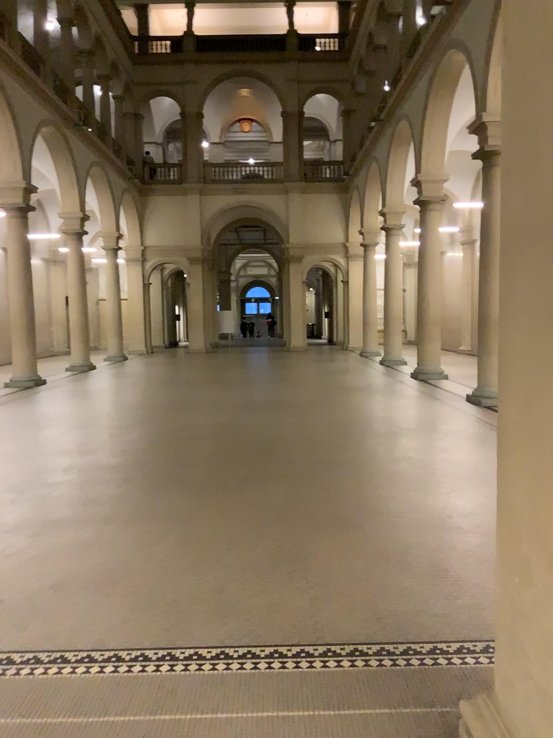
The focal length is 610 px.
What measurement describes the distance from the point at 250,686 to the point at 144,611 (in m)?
0.87

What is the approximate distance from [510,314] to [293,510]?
10.4 feet

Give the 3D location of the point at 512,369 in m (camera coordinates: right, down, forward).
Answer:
(0.73, 0.02, 1.89)

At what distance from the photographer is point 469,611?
3.14 m

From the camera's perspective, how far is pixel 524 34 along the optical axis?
1.69 metres

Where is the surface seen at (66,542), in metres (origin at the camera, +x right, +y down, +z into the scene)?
(-1.43, 1.24, 4.18)

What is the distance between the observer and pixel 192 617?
123 inches

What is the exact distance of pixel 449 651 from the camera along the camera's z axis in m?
2.77

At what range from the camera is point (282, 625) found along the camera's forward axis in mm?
3027

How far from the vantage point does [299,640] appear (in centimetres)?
289

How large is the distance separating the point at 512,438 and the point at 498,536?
1.05 ft

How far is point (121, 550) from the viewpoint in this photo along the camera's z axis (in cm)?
402

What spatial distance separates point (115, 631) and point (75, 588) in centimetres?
61

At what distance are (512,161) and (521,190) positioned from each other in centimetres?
9

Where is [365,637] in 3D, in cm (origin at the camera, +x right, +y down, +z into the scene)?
(43, 131, 291)

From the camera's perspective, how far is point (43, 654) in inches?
111

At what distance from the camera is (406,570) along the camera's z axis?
3625mm
